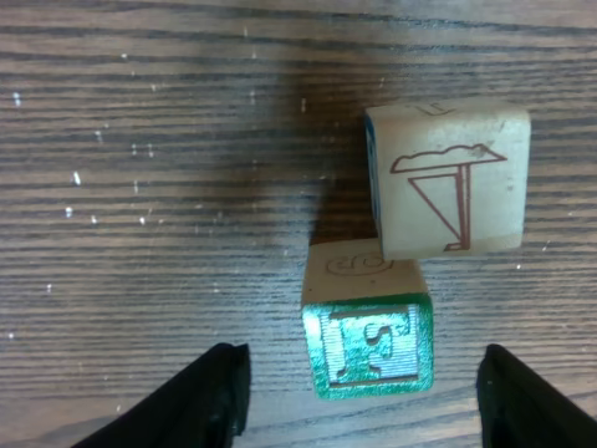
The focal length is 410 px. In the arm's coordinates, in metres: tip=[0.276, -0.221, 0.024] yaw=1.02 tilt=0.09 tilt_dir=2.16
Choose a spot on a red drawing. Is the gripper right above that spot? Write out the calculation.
Red drawing: at (457, 159)
Going straight down, the gripper lands at: (345, 367)
Offset right in the image ≈ 0.021 m
Offset up in the image ≈ 0.049 m
Image right, in the arm's axes = (cos(yaw), sin(yaw)) = (cos(1.02), sin(1.02)) = (0.523, 0.852)
Image up, in the arm's axes = (-sin(yaw), cos(yaw)) = (-0.852, 0.523)
Move = offset right × image right + offset up × image up = 0.021 × (0.523, 0.852) + 0.049 × (-0.852, 0.523) = (-0.031, 0.044) m
New position = tip + move = (0.276, -0.221) + (-0.031, 0.044) = (0.245, -0.177) m
Distance to move = √((-0.031)² + 0.044²) = 0.054 m
Lined up (within 0.02 m)? 0.054 ≥ 0.02, so no
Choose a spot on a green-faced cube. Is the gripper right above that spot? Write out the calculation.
Green-faced cube: at (366, 303)
Going straight down, the gripper lands at: (345, 367)
Offset right in the image ≈ 0.004 m
Offset up in the image ≈ 0.021 m
Image right, in the arm's axes = (cos(yaw), sin(yaw)) = (cos(1.02), sin(1.02)) = (0.523, 0.852)
Image up, in the arm's axes = (-sin(yaw), cos(yaw)) = (-0.852, 0.523)
Move = offset right × image right + offset up × image up = 0.004 × (0.523, 0.852) + 0.021 × (-0.852, 0.523) = (-0.016, 0.014) m
New position = tip + move = (0.276, -0.221) + (-0.016, 0.014) = (0.260, -0.207) m
Distance to move = √((-0.016)² + 0.014²) = 0.021 m
Lined up (within 0.02 m)? 0.021 ≥ 0.02, so no
